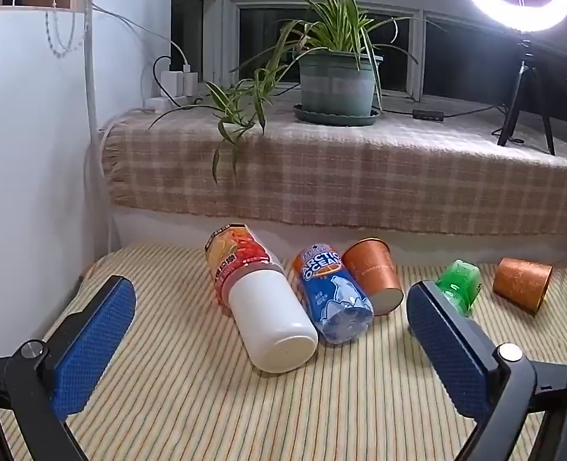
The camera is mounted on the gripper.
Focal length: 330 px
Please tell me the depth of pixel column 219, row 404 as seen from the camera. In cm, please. 28.4 centimeters
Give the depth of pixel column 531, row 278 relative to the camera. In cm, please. 36.3 centimeters
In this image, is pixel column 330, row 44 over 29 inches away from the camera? nope
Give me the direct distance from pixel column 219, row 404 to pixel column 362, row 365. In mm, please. 157 millimeters
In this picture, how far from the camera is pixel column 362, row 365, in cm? 33.5 centimeters
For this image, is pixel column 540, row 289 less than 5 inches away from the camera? nope
